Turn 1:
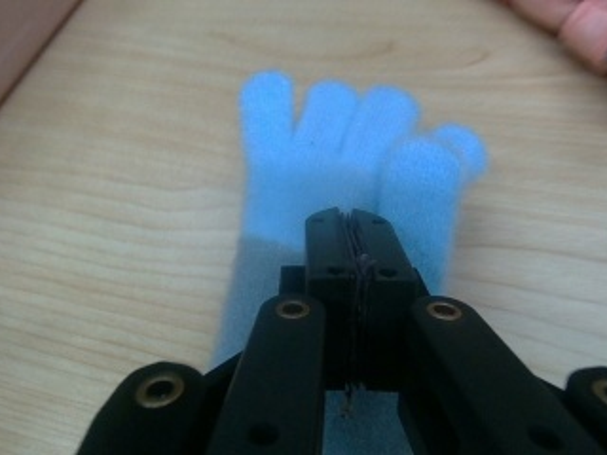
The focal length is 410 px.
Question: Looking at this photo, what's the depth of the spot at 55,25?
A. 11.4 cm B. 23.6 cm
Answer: B.

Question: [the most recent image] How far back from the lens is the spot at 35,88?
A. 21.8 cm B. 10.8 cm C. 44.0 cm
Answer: A.

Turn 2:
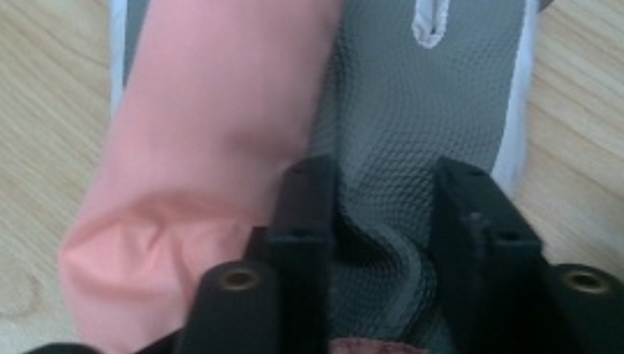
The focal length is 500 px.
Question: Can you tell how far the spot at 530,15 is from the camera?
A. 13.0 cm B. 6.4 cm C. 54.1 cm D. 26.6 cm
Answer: A.

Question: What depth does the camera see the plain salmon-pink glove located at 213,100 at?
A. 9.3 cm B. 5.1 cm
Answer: A.

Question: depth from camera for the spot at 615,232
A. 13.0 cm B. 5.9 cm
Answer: A.

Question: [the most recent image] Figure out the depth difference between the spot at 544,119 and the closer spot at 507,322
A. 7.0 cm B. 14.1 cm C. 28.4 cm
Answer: A.

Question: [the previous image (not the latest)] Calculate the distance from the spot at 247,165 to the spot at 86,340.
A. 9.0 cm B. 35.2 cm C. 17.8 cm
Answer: A.

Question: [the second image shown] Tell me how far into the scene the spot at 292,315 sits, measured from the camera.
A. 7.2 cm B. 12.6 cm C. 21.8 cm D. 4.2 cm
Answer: A.

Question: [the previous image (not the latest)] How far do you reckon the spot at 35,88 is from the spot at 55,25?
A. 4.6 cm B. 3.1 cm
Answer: A.

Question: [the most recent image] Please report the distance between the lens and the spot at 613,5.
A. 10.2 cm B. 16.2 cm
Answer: B.

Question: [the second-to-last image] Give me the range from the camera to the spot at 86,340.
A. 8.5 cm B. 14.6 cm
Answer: B.

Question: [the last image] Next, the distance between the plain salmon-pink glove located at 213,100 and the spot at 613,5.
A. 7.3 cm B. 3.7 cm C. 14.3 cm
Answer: C.

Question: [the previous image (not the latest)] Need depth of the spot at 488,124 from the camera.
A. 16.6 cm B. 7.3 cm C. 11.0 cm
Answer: A.

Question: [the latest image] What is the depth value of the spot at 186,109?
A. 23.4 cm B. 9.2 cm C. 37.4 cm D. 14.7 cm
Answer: B.

